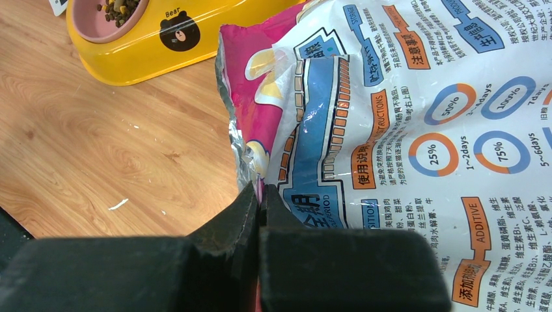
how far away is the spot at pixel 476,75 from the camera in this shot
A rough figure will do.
0.13 metres

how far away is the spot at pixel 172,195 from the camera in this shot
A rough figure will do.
0.35 metres

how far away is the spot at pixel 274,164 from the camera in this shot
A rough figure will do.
0.14 metres

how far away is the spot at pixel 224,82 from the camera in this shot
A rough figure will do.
0.18 metres

